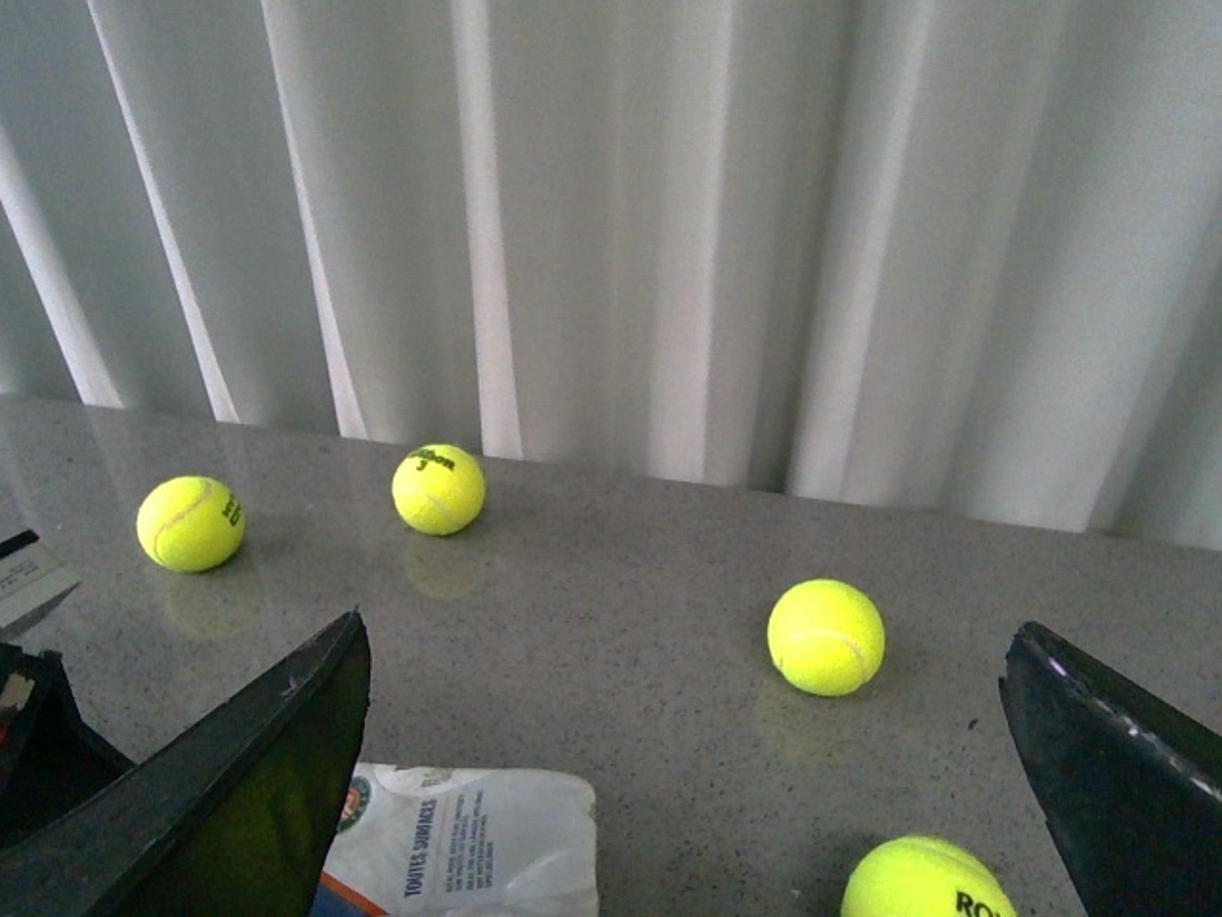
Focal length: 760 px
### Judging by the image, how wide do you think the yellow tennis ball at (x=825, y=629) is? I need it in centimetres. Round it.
About 7 centimetres.

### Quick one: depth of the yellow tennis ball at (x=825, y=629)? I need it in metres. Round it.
About 0.43 metres.

